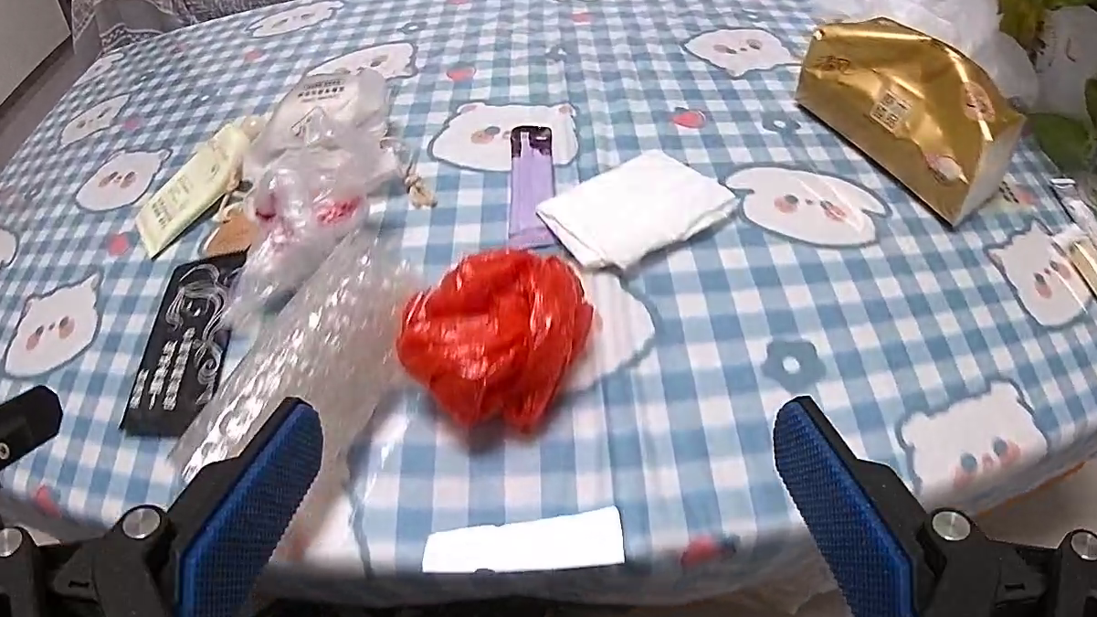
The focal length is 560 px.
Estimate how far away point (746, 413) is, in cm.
23.2
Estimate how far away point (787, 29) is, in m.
0.486
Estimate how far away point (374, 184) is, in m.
0.320
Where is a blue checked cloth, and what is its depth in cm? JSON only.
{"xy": [957, 357], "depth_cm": 24.0}
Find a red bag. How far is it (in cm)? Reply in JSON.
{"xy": [495, 337], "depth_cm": 21.2}
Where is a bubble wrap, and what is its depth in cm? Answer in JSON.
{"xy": [328, 349], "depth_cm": 21.6}
